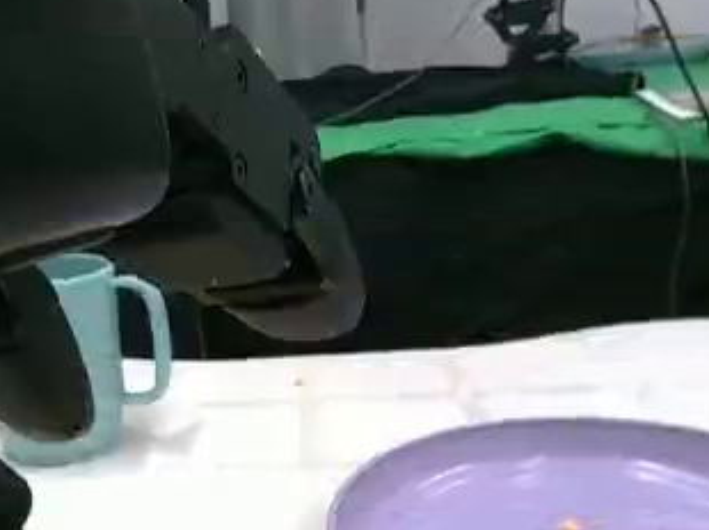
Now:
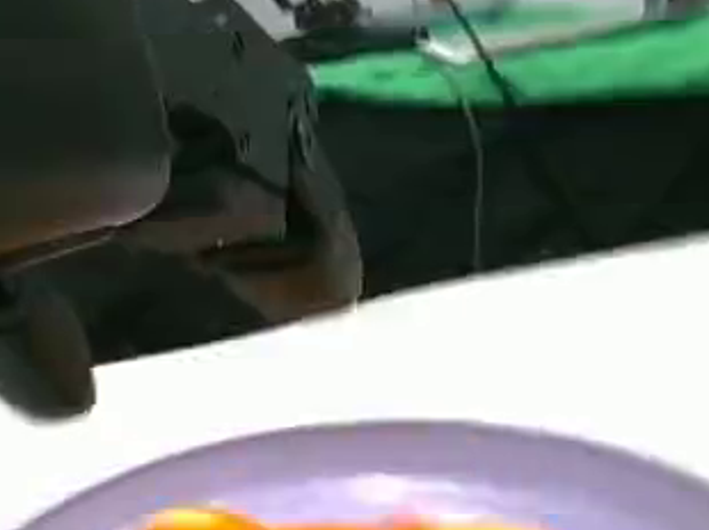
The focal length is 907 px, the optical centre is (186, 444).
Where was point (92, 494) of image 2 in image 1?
[422, 443]
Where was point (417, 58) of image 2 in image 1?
[639, 108]
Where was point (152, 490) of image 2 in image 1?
[460, 446]
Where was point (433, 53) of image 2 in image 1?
[653, 104]
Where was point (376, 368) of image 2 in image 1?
[603, 383]
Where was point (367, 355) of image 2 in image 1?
[593, 371]
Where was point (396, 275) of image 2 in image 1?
[594, 304]
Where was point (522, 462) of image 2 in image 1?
out of view
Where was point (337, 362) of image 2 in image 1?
[569, 373]
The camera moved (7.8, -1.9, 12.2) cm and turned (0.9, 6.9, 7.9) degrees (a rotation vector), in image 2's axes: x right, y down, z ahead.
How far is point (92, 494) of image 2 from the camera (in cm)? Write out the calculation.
Match in image 1: (422, 443)
Lens distortion: small
With the camera's turn undone = (422, 443) rotated by (-0.9, -6.9, -7.9) degrees = (307, 433)
Disparity in x = 307 − 92 = 215 px
Pixels from centre = 307 − 186 = 121 px
Depth = (focal length × move right − pixels from centre × move ahead) / disparity = (907 × 7.8 − 121 × 12.2) / 215 = (7074.6 − 1476.2) / 215 = 5598.4 / 215 = 26.0 cm
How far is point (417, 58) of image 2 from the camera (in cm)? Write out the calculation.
Match in image 1: (639, 108)
Lens distortion: too large to triangulate
Depth by eye ≈ 79.7 cm
